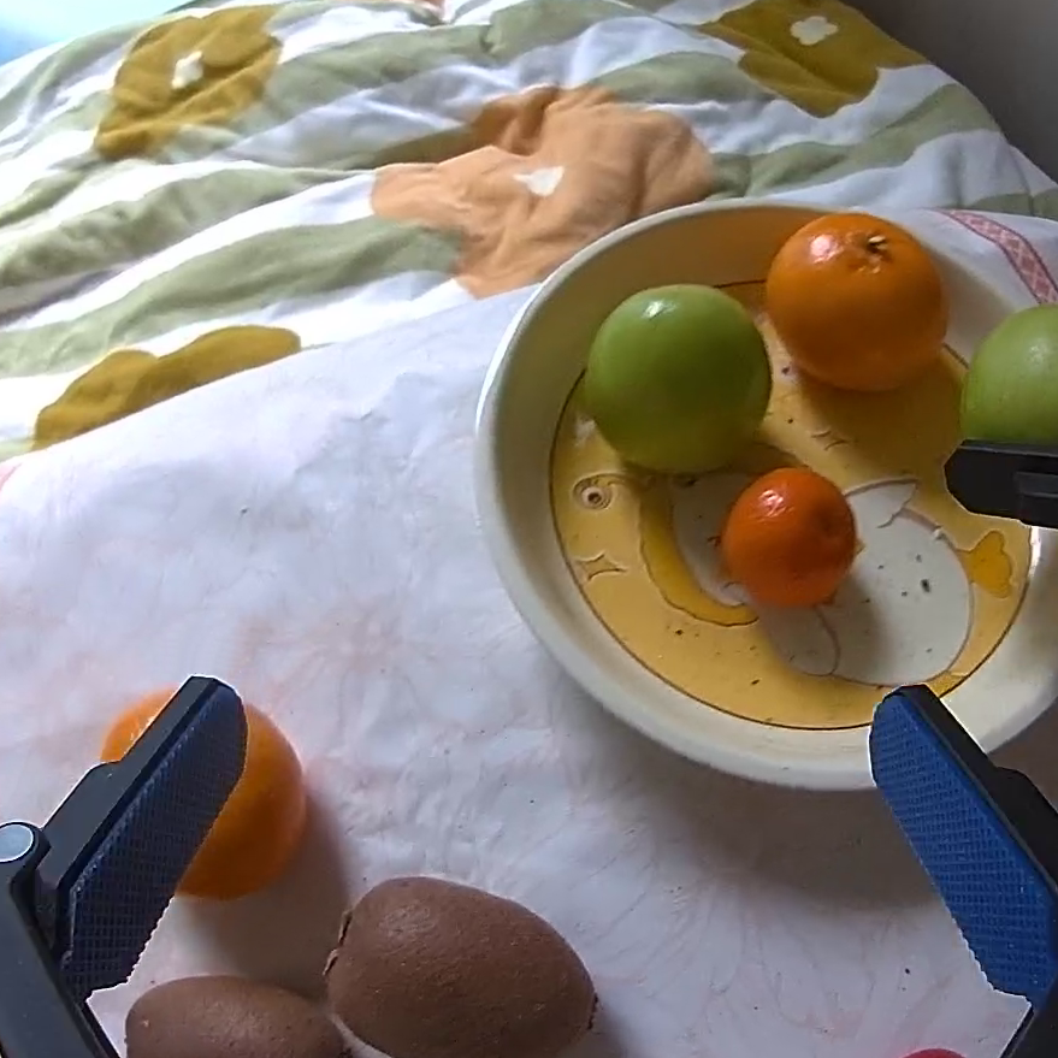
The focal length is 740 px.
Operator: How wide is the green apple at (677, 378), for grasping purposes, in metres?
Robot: 0.052 m
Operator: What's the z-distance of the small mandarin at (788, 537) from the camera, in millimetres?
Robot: 180 mm
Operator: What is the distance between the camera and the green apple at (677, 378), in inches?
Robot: 7.6 in
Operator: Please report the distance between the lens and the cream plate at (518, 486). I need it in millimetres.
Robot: 206 mm
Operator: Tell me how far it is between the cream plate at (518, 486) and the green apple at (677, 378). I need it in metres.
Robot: 0.053 m
